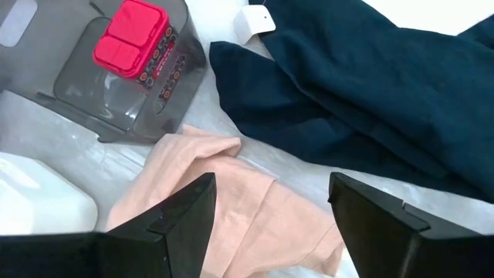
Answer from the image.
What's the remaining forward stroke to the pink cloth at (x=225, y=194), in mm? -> about 98 mm
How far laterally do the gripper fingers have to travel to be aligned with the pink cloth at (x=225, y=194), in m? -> 0.034 m left
